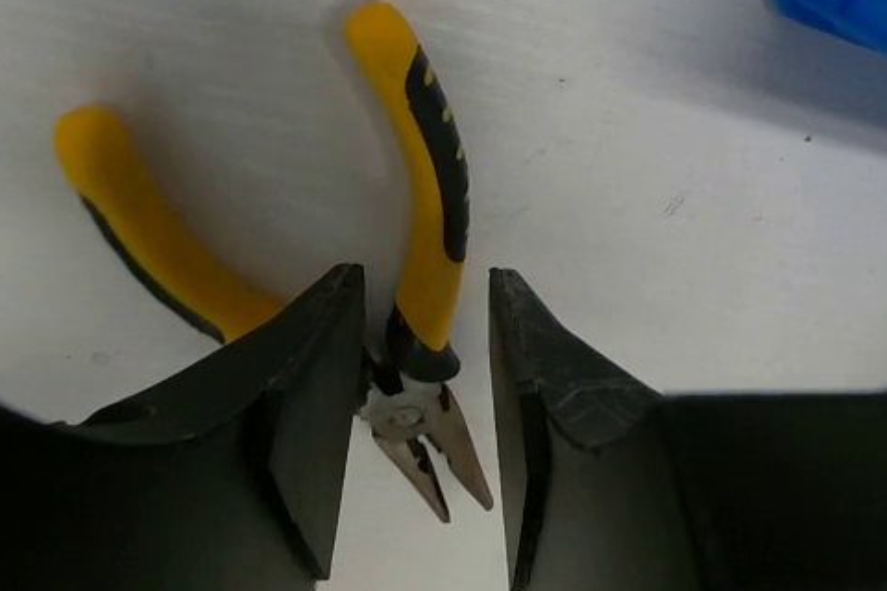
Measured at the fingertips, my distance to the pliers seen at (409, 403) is 2.0 in.
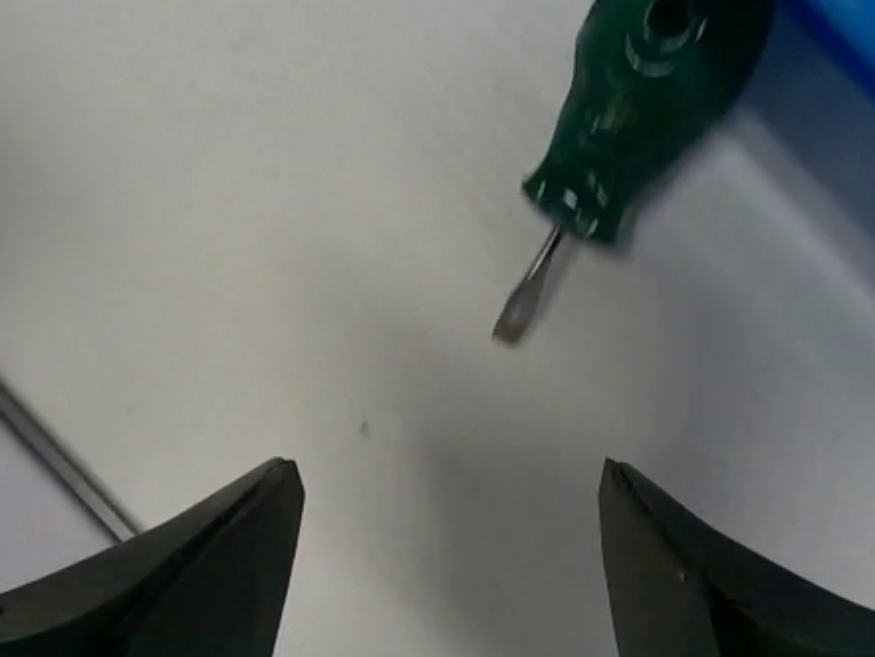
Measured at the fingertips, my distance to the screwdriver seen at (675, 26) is 3.7 in.
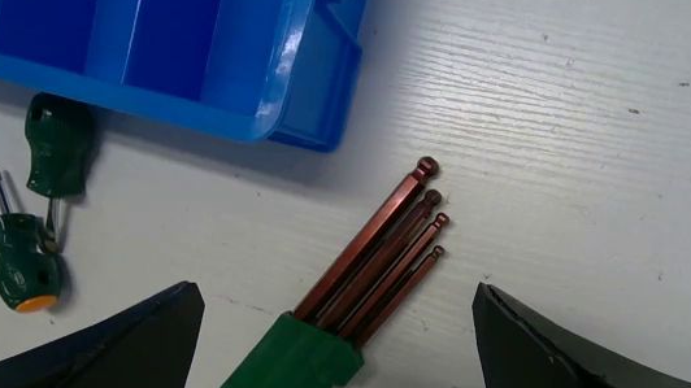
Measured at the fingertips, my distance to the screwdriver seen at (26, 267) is 9.4 in.
